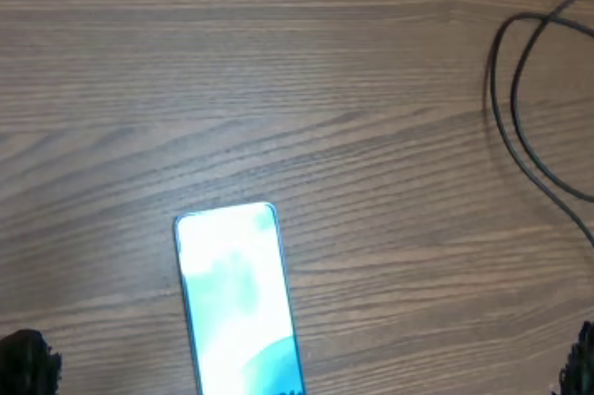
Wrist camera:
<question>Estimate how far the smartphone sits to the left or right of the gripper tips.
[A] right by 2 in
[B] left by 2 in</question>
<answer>[B] left by 2 in</answer>
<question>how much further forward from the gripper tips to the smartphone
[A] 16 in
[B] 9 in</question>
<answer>[B] 9 in</answer>
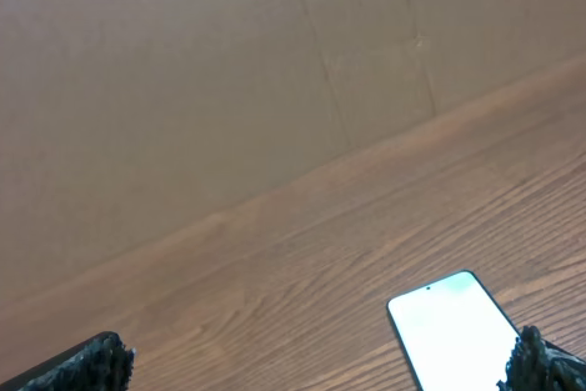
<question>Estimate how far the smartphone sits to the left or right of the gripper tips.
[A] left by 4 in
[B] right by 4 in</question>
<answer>[B] right by 4 in</answer>
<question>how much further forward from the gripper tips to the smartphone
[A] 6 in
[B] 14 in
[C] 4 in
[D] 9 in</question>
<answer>[A] 6 in</answer>
